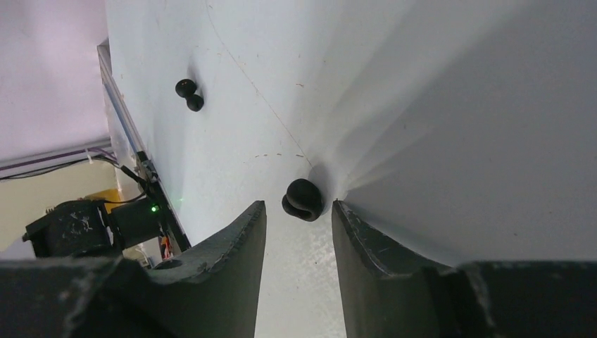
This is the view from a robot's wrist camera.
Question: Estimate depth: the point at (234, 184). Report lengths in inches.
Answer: Estimated at 9.5 inches.

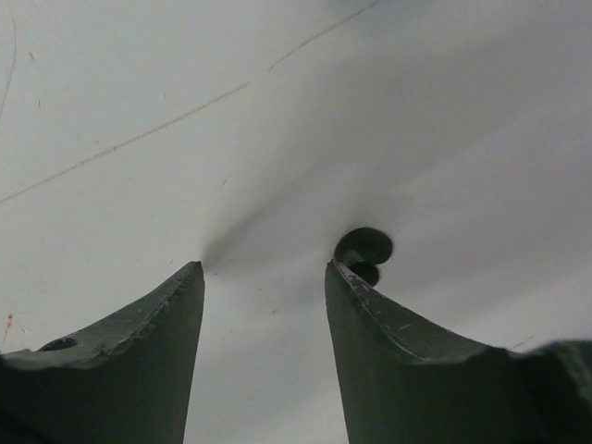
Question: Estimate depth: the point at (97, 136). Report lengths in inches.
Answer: Estimated at 4.8 inches.

